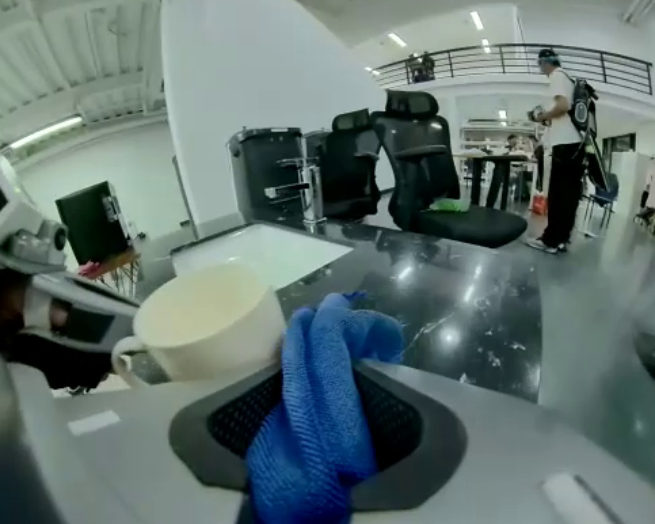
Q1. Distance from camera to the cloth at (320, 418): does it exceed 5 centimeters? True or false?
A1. True.

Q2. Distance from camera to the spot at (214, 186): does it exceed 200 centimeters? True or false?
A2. False.

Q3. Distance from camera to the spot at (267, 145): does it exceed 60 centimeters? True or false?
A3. True.

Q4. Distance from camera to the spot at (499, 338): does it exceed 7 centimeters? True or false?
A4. True.

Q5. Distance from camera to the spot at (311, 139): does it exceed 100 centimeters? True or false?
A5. True.

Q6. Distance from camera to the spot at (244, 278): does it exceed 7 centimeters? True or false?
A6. True.

